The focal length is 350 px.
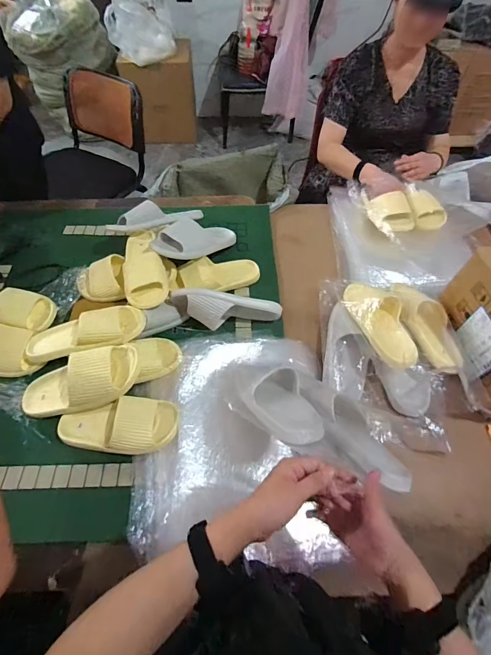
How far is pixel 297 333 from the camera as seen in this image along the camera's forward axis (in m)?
0.855

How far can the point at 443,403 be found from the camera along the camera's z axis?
738 mm

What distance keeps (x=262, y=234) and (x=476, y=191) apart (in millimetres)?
725

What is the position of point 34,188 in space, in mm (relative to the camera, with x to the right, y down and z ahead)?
(-707, -469, 1104)

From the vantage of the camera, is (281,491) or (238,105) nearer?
(281,491)

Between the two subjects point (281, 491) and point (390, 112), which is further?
point (390, 112)

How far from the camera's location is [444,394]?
0.736m

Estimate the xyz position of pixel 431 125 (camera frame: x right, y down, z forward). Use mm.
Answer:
(610, -662, 1069)

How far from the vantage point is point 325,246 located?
3.144ft

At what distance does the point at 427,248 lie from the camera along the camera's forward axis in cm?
93.9

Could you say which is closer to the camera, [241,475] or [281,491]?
[281,491]

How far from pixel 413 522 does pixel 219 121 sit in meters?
2.337

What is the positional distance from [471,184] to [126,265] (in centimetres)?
110.0

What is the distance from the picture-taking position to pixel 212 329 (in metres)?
0.812

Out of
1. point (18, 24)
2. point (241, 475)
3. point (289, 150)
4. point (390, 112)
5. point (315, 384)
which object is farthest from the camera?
point (289, 150)

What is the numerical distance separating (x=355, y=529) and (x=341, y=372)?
0.340m

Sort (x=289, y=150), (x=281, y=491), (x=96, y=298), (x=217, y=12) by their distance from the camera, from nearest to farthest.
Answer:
1. (x=281, y=491)
2. (x=96, y=298)
3. (x=217, y=12)
4. (x=289, y=150)

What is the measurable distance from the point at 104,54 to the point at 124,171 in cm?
86.9

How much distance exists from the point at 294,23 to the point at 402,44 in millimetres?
1019

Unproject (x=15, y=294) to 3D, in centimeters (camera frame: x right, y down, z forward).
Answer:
(-54.5, -8.2, 81.2)

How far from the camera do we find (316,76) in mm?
2004

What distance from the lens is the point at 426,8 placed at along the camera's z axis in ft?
2.622

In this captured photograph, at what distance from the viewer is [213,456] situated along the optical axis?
2.221 feet
